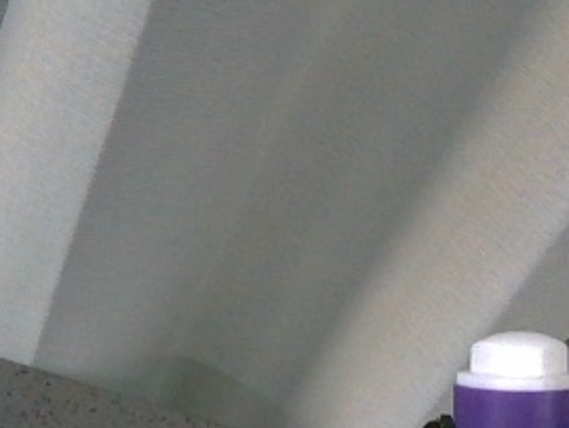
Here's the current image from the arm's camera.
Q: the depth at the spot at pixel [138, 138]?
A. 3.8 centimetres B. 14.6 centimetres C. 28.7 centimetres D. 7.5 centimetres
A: C. 28.7 centimetres
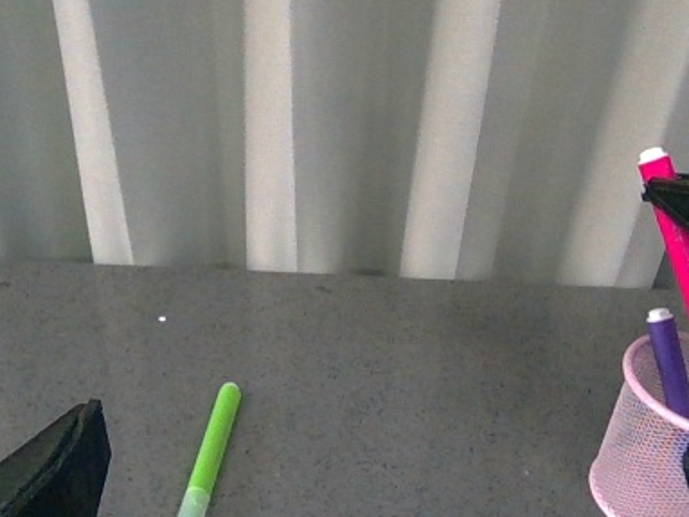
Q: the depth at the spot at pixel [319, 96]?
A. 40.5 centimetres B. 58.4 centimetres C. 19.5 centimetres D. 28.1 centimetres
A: B. 58.4 centimetres
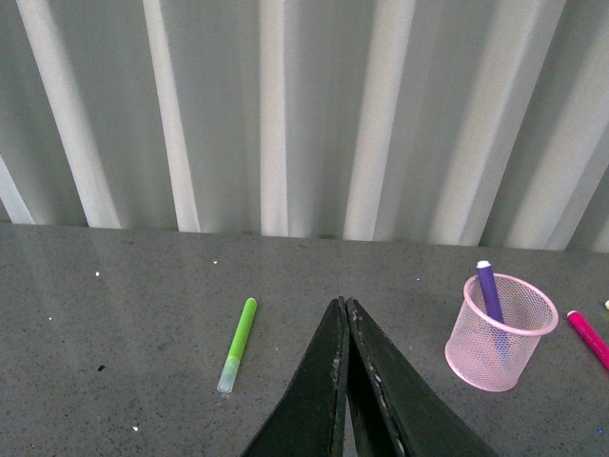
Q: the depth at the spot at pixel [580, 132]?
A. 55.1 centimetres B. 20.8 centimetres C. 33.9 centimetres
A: A. 55.1 centimetres
